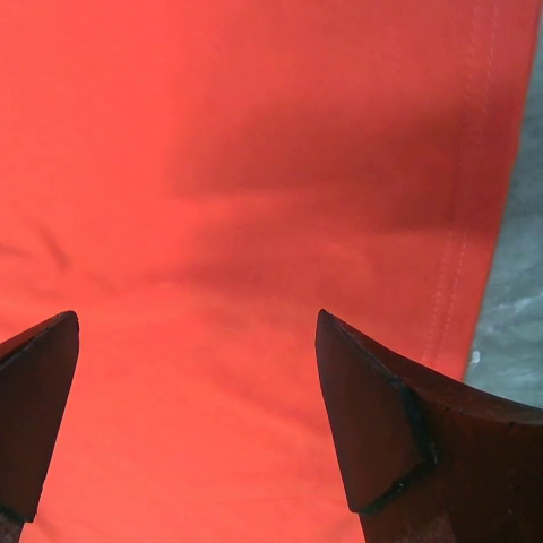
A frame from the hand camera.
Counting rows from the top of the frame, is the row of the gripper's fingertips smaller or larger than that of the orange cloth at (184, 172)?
Larger.

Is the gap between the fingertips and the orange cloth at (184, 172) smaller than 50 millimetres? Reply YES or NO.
NO.

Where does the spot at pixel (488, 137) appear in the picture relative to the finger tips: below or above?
Above.

